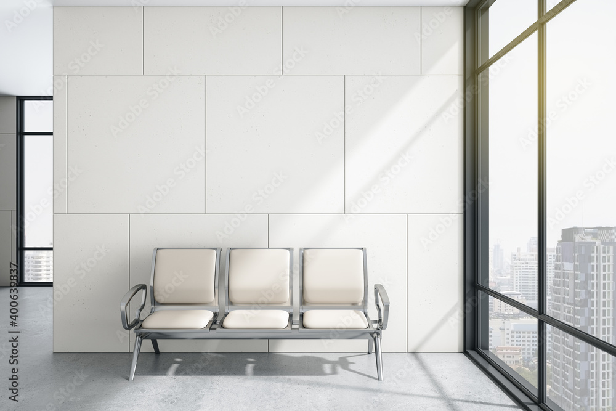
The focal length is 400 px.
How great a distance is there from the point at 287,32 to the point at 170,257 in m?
2.18

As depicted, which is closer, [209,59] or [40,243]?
[209,59]

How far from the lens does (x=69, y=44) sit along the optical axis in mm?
3539

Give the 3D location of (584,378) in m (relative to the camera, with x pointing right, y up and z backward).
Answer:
(1.48, -0.93, -2.16)

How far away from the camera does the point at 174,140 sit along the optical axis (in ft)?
11.7

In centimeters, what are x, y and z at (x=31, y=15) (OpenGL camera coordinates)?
(-254, 175, -370)

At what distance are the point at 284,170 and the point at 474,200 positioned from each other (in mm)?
1691

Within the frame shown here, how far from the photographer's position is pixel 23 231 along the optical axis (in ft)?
21.2

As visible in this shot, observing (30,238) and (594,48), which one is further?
(30,238)

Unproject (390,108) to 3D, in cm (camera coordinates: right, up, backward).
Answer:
(73, 86, -358)

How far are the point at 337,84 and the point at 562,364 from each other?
2.64 m

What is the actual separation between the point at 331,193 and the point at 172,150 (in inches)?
56.9

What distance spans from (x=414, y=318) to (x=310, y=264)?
3.63 ft

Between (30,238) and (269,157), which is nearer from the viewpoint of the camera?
(269,157)

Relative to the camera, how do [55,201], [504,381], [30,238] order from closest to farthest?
[504,381], [55,201], [30,238]

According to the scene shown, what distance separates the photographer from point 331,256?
3318 millimetres

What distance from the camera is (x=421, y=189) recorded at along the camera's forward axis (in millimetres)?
3588

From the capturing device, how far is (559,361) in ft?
7.82

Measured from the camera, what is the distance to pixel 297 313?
3.54m

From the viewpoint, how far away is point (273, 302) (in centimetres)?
331

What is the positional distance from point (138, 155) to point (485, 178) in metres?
3.01

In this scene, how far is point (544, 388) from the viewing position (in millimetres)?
2561

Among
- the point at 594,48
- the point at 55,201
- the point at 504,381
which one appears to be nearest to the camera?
the point at 594,48
